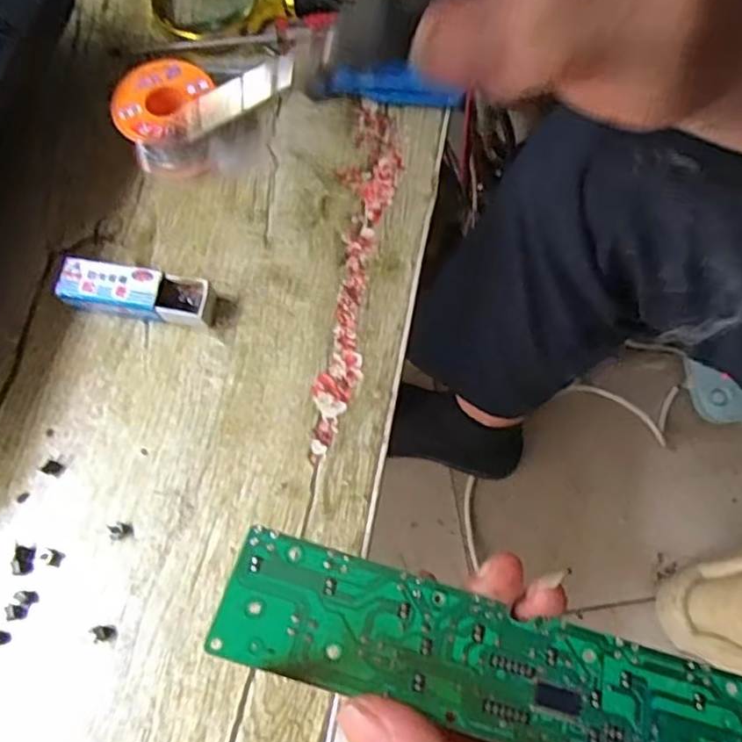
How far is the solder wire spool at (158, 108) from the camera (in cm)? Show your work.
Edge pixels: (181, 59), (181, 178)
True size ≈ 6.5 cm
Apparent size = 178 − 59 = 119 px
Focal length ≈ 640 px
Depth = focal length × true size / apparent size = 640 × 6.5 / 119 = 35.0 cm
